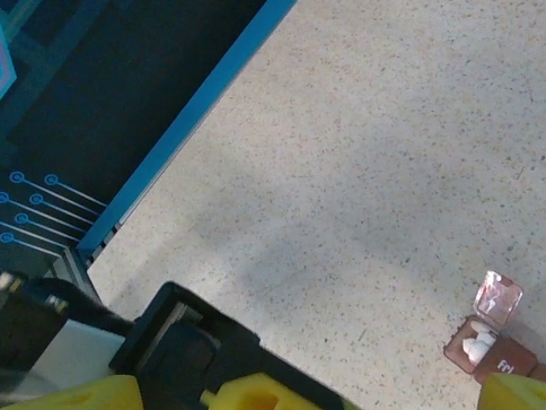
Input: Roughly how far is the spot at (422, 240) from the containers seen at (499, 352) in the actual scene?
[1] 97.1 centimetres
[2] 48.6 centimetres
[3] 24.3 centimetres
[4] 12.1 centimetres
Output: [4] 12.1 centimetres
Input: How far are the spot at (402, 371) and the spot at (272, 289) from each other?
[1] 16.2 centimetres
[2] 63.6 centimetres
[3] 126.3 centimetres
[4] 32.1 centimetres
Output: [1] 16.2 centimetres
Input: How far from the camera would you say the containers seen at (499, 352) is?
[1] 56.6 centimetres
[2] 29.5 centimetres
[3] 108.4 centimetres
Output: [2] 29.5 centimetres
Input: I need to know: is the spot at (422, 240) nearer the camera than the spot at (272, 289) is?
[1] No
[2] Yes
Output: [2] Yes
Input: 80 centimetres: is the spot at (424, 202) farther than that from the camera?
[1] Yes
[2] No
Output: [2] No
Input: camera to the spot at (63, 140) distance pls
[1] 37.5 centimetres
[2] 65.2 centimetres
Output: [2] 65.2 centimetres
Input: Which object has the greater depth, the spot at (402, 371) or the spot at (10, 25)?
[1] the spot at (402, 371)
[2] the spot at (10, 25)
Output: [2] the spot at (10, 25)
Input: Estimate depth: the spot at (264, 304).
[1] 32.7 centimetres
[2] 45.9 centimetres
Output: [2] 45.9 centimetres
